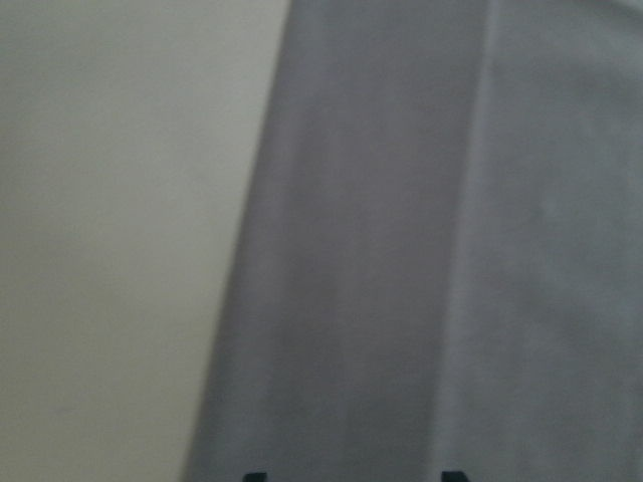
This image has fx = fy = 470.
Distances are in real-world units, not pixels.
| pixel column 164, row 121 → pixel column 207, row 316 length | 0.075 meters |
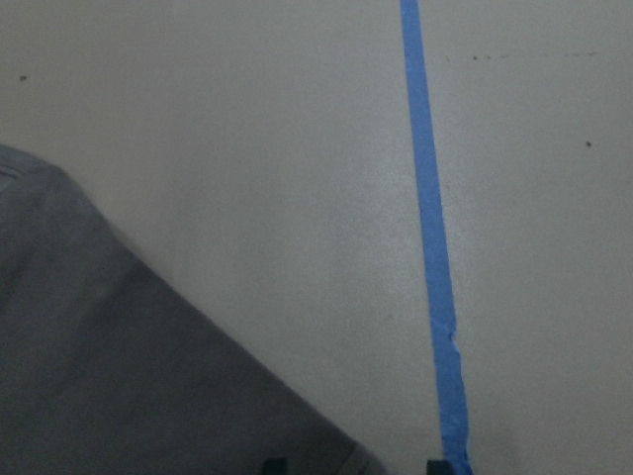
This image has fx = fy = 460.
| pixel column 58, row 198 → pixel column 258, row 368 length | 0.126 meters |
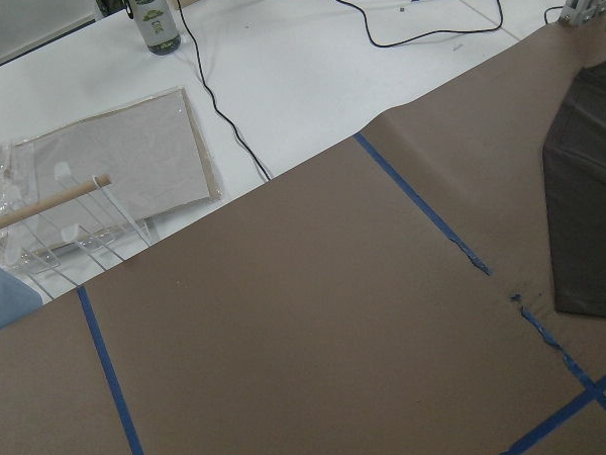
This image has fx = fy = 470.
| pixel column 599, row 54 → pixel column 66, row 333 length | 0.789 meters |
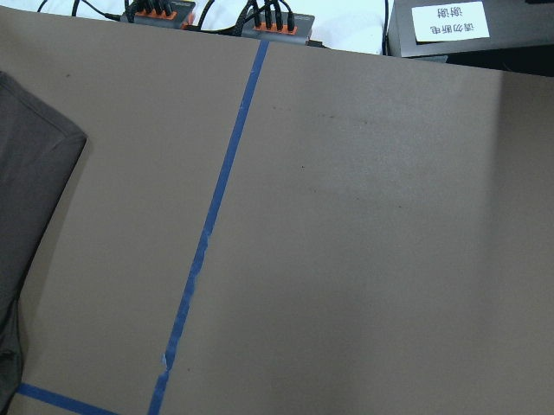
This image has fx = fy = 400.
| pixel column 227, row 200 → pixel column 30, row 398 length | 0.258 meters |
